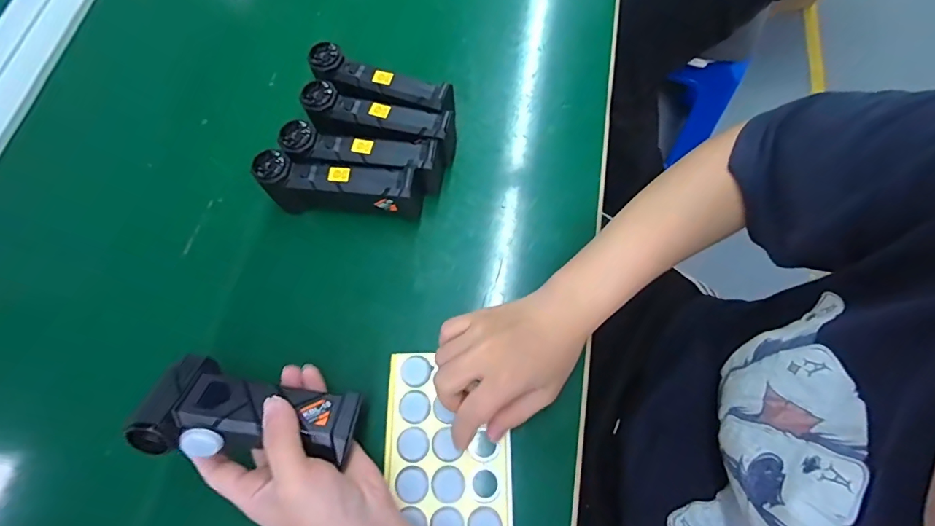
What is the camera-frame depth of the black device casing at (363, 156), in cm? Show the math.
Edges: (280, 130), (445, 169)
Real size across the view ≈ 17.2 cm
Size in the image = √((445 - 280)² + (169 - 130)²) = 170 px
Focal length ≈ 450 px
Distance = focal length · real size / size in the image = 450 · 17.2 / 170 = 45.5 cm
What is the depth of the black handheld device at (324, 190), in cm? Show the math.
Edges: (252, 174), (423, 199)
Real size across the view ≈ 17.1 cm
Size in the image = √((423 - 252)² + (199 - 174)²) = 173 px
Distance = focal length · real size / size in the image = 450 · 17.1 / 173 = 44.5 cm
